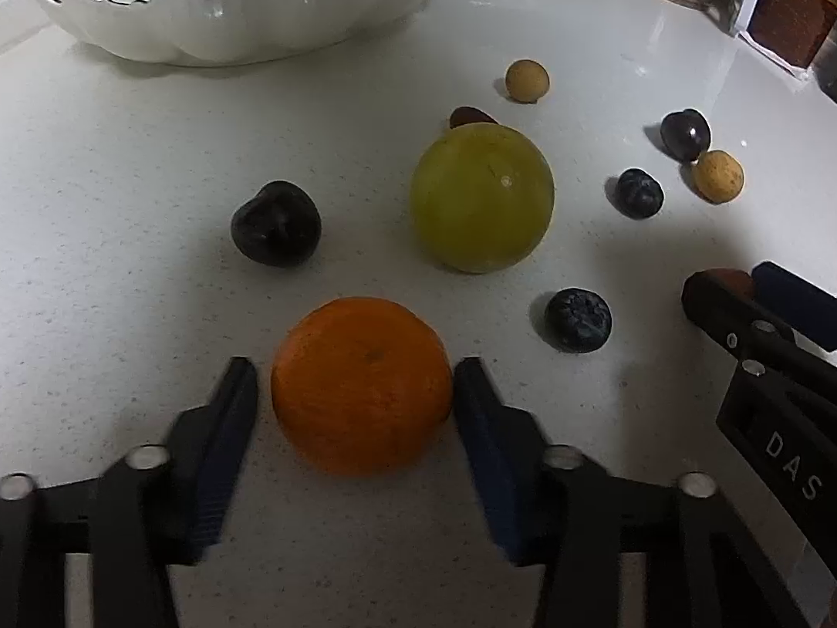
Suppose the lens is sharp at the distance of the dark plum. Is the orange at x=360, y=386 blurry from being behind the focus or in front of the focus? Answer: In front of the focus.
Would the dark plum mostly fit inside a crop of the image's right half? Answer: No.
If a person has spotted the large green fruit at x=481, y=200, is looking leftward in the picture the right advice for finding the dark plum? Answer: Yes.
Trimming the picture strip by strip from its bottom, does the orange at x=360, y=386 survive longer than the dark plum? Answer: No.
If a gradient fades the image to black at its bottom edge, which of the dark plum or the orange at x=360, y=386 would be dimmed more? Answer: The orange.
